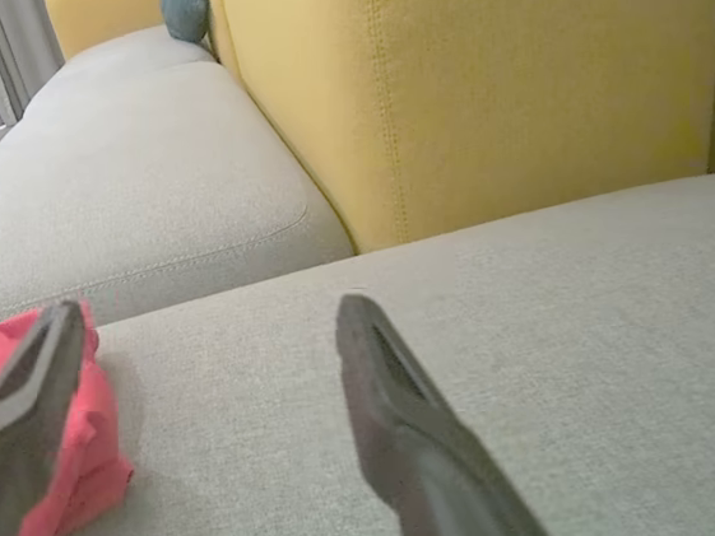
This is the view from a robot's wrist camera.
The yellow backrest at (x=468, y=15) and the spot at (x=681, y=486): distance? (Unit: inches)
roughly 14.6 in

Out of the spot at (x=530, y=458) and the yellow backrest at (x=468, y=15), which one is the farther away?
the yellow backrest at (x=468, y=15)

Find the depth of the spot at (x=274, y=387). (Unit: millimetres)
roughly 322 mm

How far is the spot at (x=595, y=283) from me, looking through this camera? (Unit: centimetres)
roughly 37.7 cm

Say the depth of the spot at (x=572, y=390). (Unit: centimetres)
roughly 30.0 cm

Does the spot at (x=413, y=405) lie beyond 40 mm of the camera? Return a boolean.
true

